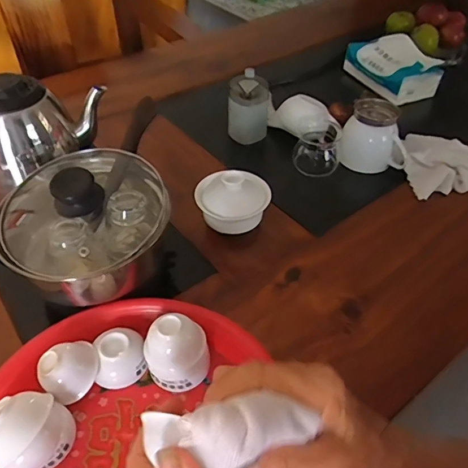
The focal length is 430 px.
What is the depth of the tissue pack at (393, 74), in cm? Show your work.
Edges: (352, 42), (433, 96)
Physical size ≈ 17.2 cm
Size in the image = √((433 − 352)² + (96 − 42)²) = 97 px
Distance from the camera = focal length × physical size ÷ size in the image = 430 × 17.2 ÷ 97 = 76.2 cm
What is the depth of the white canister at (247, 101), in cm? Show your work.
Edges: (249, 67), (249, 145)
Physical size ≈ 11.4 cm
Size in the image = 145 − 67 = 78 px
Distance from the camera = focal length × physical size ÷ size in the image = 430 × 11.4 ÷ 78 = 62.8 cm
